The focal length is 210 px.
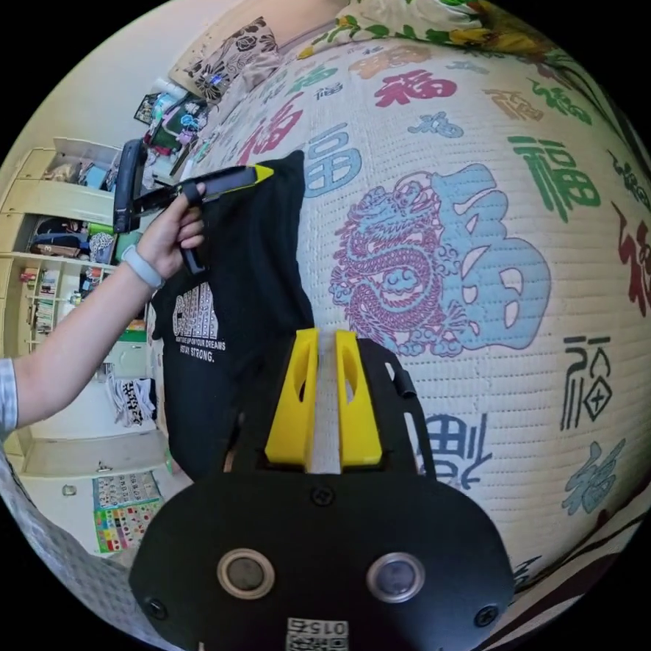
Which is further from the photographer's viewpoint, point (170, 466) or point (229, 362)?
point (170, 466)

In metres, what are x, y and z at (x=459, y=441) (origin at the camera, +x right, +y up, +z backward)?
(0.104, -0.088, -0.124)

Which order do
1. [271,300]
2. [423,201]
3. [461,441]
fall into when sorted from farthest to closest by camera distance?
[271,300] → [423,201] → [461,441]

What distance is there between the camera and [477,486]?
0.11 metres

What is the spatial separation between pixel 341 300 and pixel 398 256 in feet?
0.21

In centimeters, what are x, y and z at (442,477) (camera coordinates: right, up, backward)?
(9.7, -12.3, -12.5)

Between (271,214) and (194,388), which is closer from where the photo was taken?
(271,214)

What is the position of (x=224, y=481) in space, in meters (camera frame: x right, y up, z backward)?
(-0.028, -0.043, -0.043)

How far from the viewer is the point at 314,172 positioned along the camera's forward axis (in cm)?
22.8

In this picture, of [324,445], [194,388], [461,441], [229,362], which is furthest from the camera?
[194,388]

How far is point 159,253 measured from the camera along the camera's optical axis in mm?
205

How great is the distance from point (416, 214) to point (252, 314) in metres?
0.22

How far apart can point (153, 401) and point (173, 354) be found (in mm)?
408

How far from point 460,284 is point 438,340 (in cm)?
4.6

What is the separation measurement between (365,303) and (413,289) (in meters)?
0.04

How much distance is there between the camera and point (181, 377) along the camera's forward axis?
1.364 feet

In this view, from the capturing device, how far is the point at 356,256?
0.18 metres

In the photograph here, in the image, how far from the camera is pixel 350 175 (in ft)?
0.65

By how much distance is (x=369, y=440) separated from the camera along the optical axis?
62 millimetres

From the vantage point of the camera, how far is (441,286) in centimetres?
14.5

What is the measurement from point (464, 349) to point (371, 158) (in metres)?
0.21

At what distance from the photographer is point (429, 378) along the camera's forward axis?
14.4cm

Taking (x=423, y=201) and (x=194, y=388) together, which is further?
(x=194, y=388)
